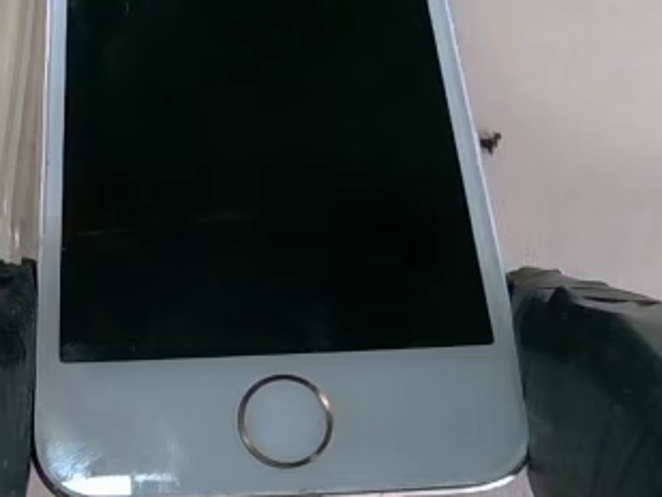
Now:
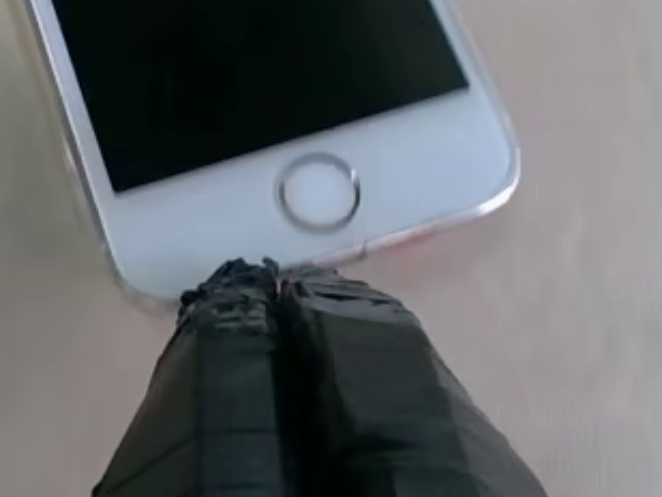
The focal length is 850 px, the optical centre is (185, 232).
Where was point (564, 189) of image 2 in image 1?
hidden
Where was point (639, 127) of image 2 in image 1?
hidden
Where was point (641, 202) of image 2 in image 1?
hidden
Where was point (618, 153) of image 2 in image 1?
hidden
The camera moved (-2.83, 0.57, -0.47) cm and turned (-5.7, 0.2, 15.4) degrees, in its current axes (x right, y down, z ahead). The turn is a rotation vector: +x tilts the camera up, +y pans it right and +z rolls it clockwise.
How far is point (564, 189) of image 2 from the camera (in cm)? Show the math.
Same point in image 1: hidden, so can't triangulate
Depth by eye ≈ 12.8 cm
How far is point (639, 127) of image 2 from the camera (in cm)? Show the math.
Same point in image 1: hidden, so can't triangulate
Depth by eye ≈ 13.1 cm
